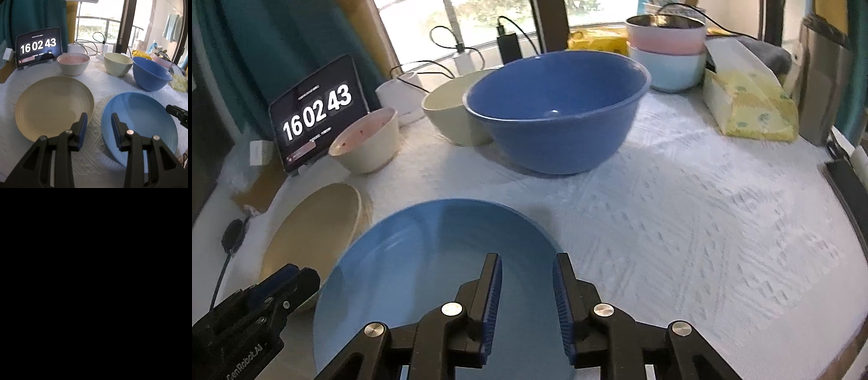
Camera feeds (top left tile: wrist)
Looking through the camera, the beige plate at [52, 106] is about 194 mm away.
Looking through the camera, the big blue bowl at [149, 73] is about 203 mm away.
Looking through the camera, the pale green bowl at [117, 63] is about 270 mm away.
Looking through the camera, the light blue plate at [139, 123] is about 180 mm away.
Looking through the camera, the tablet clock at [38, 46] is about 316 mm away.
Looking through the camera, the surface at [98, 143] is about 148 mm away.
